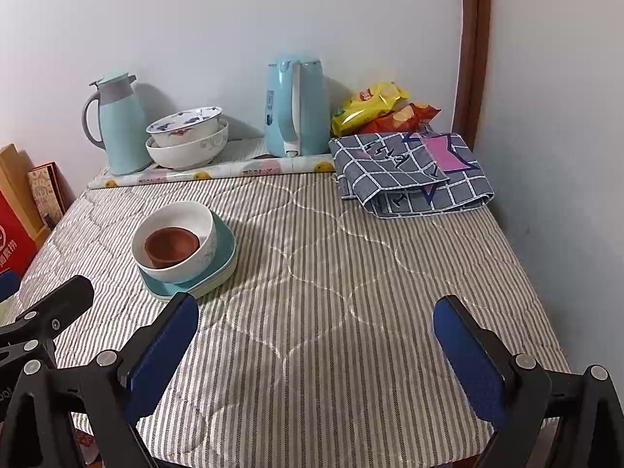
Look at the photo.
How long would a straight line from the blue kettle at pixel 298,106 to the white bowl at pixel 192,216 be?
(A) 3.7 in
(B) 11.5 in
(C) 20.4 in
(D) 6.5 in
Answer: (B) 11.5 in
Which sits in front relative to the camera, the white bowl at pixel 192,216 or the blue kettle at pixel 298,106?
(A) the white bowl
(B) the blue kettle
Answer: (A) the white bowl
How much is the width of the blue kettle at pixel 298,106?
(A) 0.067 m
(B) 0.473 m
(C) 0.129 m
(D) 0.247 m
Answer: (C) 0.129 m
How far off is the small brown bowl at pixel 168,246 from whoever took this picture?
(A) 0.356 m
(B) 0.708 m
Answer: (A) 0.356 m
